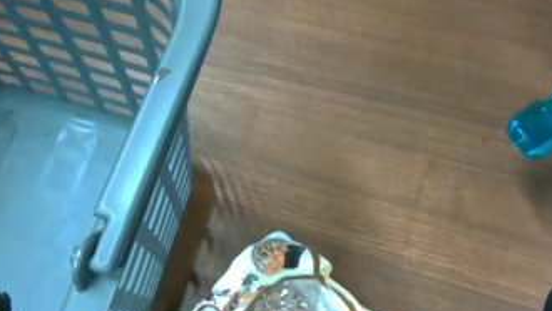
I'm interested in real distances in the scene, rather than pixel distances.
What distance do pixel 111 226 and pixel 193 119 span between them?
32.6cm

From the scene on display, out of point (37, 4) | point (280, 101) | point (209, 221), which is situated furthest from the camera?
point (280, 101)

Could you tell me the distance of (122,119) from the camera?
479 millimetres

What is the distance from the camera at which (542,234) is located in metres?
0.481

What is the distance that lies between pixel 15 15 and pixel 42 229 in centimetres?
18.5

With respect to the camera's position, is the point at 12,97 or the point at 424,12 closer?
the point at 12,97

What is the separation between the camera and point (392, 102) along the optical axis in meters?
0.523

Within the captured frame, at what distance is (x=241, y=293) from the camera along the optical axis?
1.443ft

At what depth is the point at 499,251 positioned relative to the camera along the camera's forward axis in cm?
47.6

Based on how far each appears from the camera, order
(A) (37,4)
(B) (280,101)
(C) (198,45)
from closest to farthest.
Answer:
1. (C) (198,45)
2. (A) (37,4)
3. (B) (280,101)

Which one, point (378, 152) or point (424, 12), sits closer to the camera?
point (378, 152)

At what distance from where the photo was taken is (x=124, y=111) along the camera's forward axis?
467mm

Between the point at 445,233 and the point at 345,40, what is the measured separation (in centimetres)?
21.1

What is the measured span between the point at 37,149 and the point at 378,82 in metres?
0.324

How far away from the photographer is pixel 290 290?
439 millimetres

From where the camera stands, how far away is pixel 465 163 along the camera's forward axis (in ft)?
1.650

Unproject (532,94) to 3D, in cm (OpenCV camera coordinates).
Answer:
(24.9, -6.0, 52.6)

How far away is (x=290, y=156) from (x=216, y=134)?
7.2 cm

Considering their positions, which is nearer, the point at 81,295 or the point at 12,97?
the point at 81,295

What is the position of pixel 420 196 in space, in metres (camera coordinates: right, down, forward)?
(0.130, 0.036, 0.492)

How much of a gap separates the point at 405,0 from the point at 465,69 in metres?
0.097

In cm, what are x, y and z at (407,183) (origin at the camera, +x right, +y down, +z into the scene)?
(11.9, 2.5, 49.6)

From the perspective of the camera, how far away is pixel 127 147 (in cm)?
20.6
